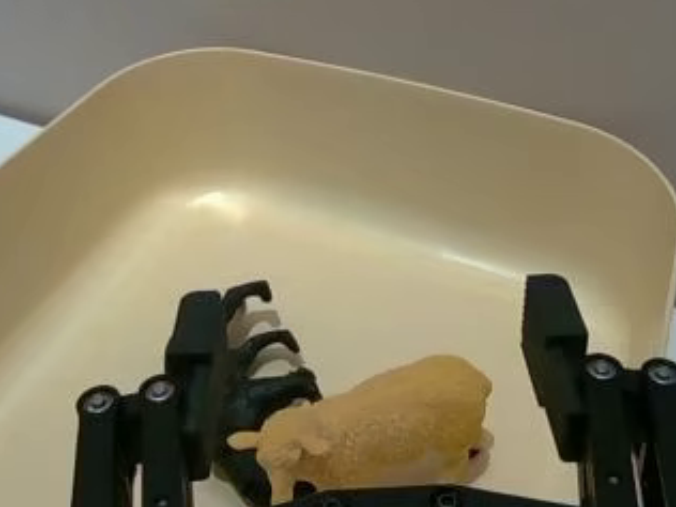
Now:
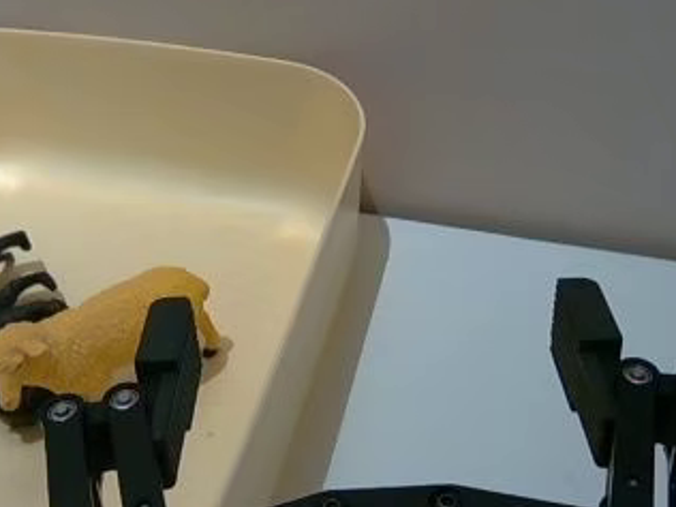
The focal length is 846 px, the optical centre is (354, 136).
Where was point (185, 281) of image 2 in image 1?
[467, 376]
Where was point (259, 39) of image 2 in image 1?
[548, 92]
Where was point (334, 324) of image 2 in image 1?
hidden
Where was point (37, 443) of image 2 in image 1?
out of view
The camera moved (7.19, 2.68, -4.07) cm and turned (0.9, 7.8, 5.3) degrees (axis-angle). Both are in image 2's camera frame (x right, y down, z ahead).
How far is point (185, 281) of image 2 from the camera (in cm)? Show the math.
In image 1: (467, 376)
Lens distortion: small
Without the rotation = (467, 376) rotated by (-0.9, -7.8, -5.3) degrees = (374, 382)
Shift in x = 374 - 185 = 189 px
Pixels from centre = 374 - 354 = 20 px
Depth = (focal length * move right - pixels from centre * move ahead) / shift = (846 * 7.19 - 20 * (-4.07)) / 189 = (6082.74 - (-81.4)) / 189 = 6164.14 / 189 = 32.6 cm
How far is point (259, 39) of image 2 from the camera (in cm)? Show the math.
In image 1: (548, 92)
Lens distortion: small
Without the rotation = (548, 92) rotated by (-0.9, -7.8, -5.3) degrees = (426, 94)
Shift in x = 426 - 259 = 167 px
Pixels from centre = 426 - 354 = 72 px
Depth = (focal length * move right - pixels from centre * move ahead) / shift = (846 * 7.19 - 72 * (-4.07)) / 167 = (6082.74 - (-293.04)) / 167 = 6375.78 / 167 = 38.2 cm
